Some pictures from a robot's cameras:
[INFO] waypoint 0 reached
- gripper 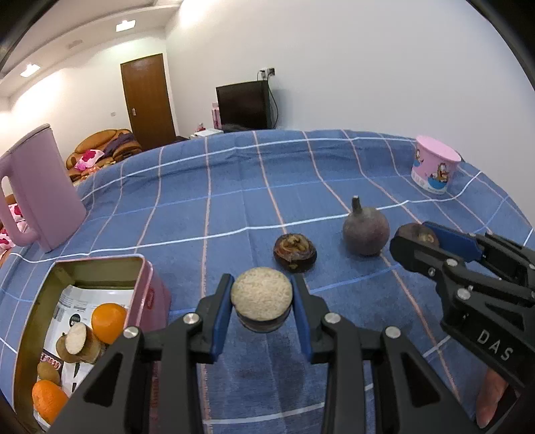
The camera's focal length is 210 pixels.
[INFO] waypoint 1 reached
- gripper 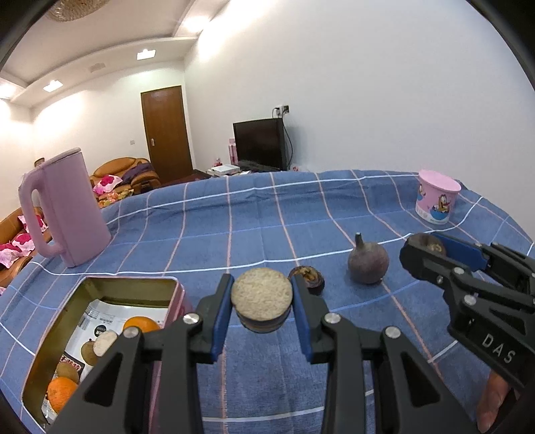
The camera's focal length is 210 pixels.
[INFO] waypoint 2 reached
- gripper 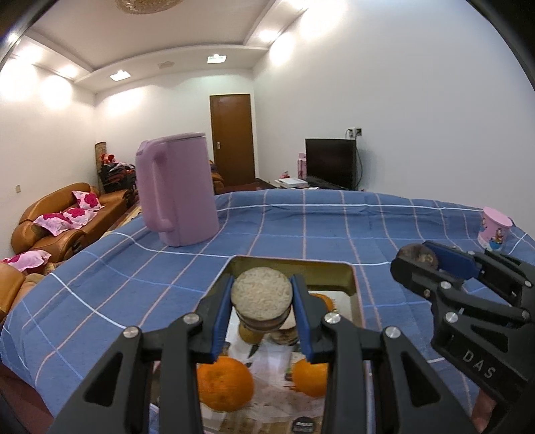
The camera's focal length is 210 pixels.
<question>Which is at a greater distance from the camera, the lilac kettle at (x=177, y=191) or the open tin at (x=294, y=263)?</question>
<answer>lilac kettle</answer>
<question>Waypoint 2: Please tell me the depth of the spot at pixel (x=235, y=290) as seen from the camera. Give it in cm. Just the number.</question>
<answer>10.7</answer>
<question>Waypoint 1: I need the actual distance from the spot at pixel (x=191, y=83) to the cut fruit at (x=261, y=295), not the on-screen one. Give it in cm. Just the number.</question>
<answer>422.7</answer>
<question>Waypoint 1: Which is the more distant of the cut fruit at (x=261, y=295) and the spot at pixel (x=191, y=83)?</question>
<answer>spot at pixel (x=191, y=83)</answer>
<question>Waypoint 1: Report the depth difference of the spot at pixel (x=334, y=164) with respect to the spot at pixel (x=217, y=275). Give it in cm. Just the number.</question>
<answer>107.8</answer>
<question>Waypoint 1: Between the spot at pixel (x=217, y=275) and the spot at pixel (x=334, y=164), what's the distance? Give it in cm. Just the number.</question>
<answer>132.1</answer>
